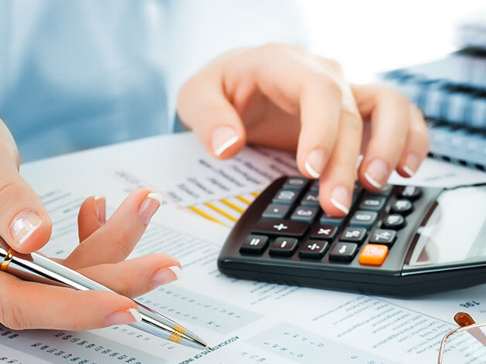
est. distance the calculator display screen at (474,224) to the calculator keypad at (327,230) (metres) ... 0.067
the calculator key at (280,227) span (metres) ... 0.026
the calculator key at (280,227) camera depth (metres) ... 0.580
